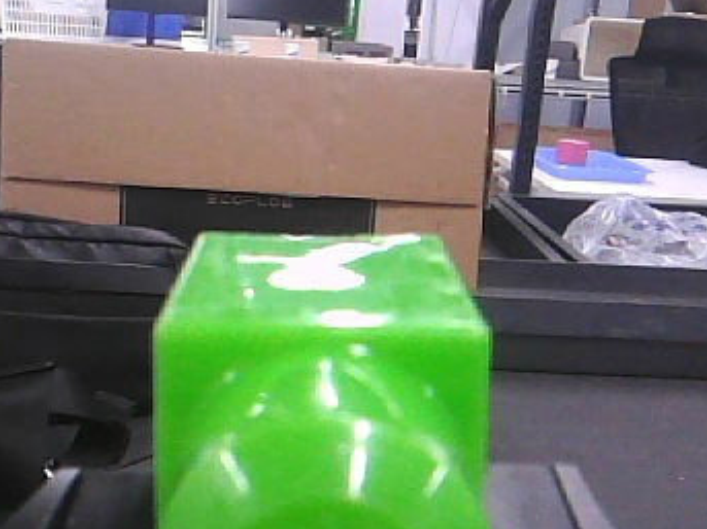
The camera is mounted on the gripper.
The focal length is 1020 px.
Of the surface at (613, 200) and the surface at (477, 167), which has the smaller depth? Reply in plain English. For the surface at (613, 200) versus the surface at (477, 167), closer to the camera is the surface at (477, 167).
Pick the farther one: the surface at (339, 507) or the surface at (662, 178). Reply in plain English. From the camera's viewpoint, the farther of the surface at (339, 507) and the surface at (662, 178) is the surface at (662, 178).
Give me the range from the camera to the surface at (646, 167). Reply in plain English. The surface at (646, 167) has a depth from the camera of 246 cm.
